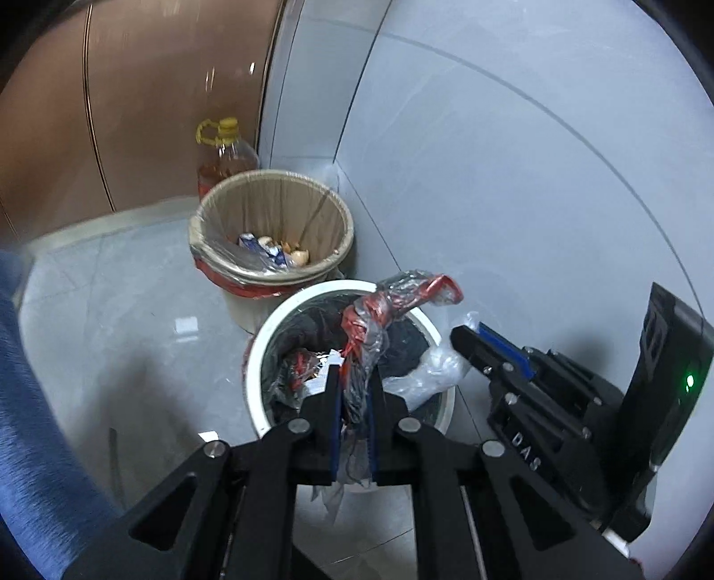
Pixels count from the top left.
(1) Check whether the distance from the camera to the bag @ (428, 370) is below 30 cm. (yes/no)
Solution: Yes.
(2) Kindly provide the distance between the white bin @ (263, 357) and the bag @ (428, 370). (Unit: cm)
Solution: Approx. 17.0 cm.
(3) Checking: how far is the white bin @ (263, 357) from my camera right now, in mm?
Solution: Approx. 266 mm.
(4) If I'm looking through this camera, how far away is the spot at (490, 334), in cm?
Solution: Approx. 16.1 cm.
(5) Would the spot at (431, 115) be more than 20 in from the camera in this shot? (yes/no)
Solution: No.
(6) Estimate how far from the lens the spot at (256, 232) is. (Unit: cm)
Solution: Approx. 58.5 cm.
